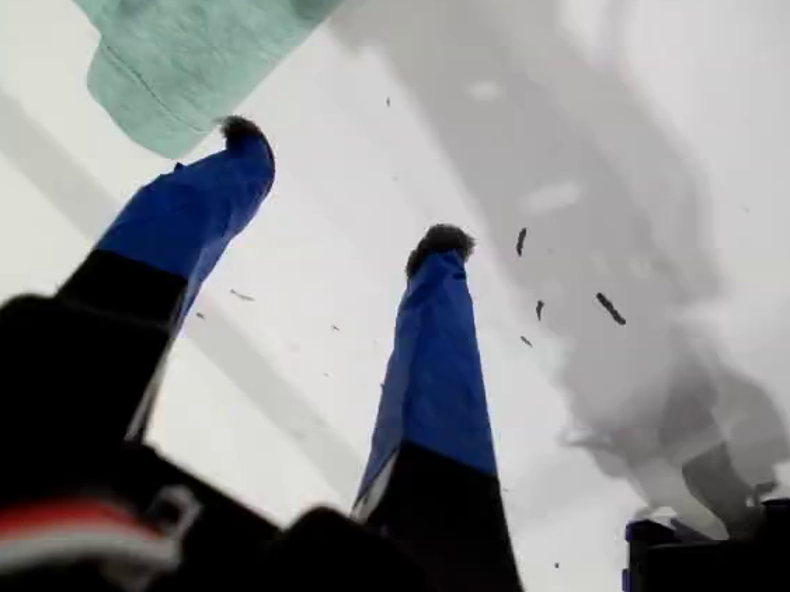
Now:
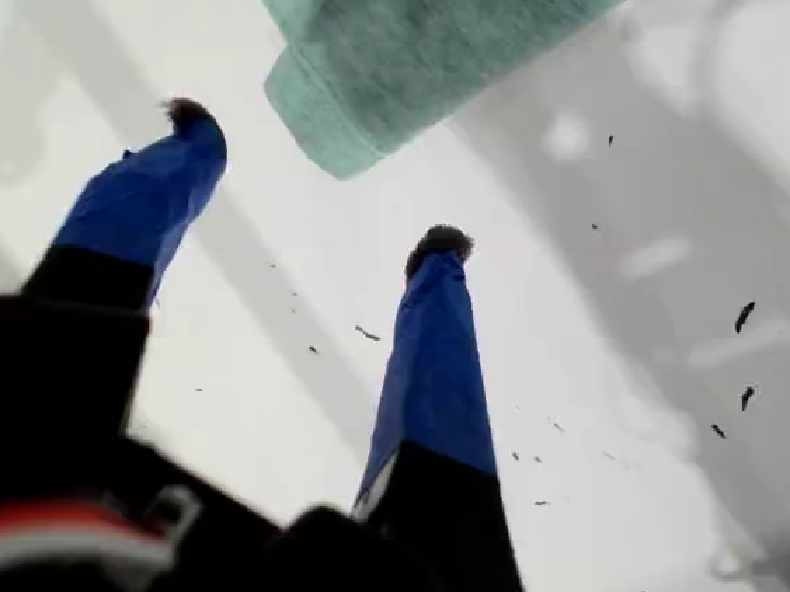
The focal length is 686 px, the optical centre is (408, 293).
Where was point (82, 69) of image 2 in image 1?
out of view
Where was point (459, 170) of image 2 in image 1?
[272, 133]
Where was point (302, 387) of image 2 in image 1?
[202, 356]
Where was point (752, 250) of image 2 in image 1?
[511, 165]
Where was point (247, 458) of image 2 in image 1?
[174, 432]
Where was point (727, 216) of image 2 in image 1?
[484, 139]
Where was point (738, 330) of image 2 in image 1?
[522, 236]
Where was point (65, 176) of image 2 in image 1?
out of view
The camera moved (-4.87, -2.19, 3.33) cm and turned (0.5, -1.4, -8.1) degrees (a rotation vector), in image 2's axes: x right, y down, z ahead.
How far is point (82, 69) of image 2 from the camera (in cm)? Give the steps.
Same point in image 1: out of view, so can't triangulate
Estimated depth: about 25.2 cm
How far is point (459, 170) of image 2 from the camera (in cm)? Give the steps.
Same point in image 1: (272, 133)
Lens distortion: small
Without the rotation = (272, 133) rotated by (-0.5, 1.4, 8.1) degrees = (313, 124)
Disparity in x = 313 - 459 = -146 px
Pixels from centre = 313 - 408 = -95 px
Depth = (focal length * move right - pixels from centre * move ahead) / disparity = (686 * (-4.87) - (-95) * 3.33) / (-146) = (-3340.82 - (-316.35)) / (-146) = -3024.47 / (-146) = 20.7 cm
